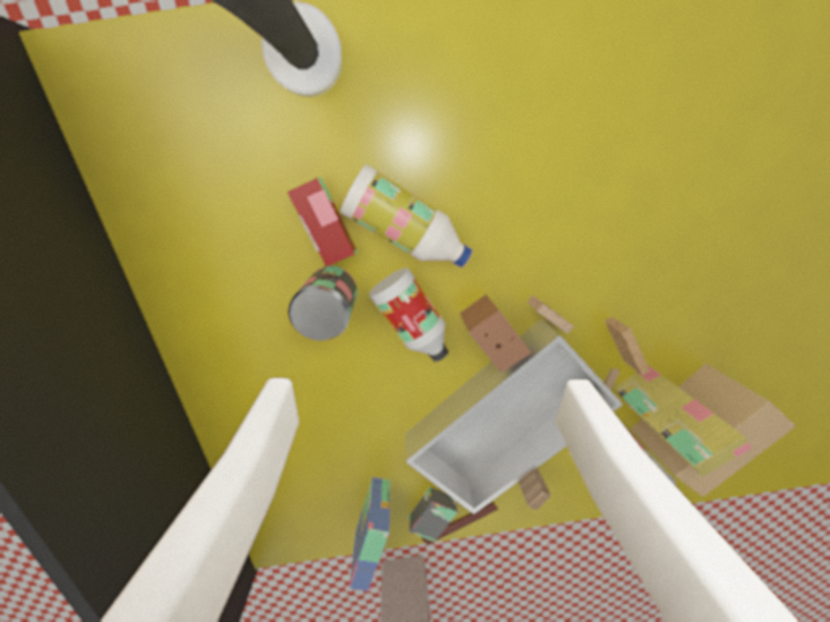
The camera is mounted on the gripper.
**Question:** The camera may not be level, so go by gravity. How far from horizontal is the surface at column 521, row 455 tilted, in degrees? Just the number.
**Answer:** 90

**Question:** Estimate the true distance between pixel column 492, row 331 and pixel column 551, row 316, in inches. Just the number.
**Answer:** 4.0

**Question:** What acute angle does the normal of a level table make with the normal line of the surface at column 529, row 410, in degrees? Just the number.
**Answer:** 0

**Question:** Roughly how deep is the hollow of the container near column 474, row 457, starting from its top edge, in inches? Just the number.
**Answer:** 2.4

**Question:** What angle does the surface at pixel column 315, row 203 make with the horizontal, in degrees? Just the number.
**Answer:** 0

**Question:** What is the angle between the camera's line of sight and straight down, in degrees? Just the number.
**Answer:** 20

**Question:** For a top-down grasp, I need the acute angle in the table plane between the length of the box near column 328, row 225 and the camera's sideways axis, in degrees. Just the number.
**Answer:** 67

